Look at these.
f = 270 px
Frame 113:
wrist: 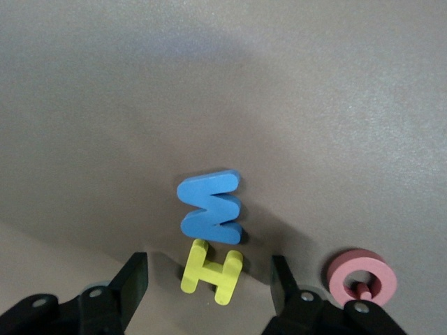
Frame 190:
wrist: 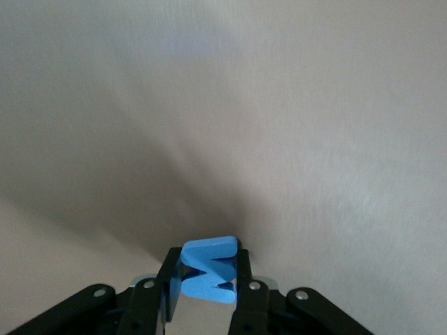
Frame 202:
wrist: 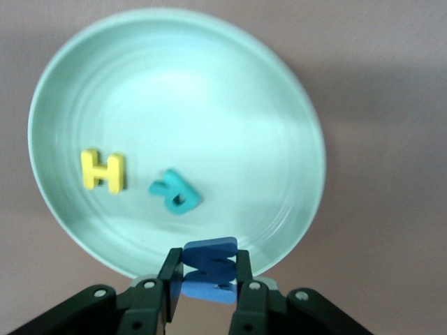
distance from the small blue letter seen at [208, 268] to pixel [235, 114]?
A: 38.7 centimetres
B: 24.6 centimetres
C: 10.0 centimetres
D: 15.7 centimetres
C
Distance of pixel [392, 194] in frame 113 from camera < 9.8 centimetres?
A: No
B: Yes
A
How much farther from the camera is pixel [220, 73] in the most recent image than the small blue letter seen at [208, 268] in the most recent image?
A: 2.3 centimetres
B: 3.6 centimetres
A
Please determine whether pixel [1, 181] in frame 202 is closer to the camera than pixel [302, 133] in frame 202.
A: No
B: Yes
A
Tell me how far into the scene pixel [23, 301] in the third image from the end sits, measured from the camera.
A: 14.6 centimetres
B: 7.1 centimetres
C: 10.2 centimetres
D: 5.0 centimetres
C
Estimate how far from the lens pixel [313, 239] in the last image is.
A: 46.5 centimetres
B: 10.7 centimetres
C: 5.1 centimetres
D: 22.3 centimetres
D
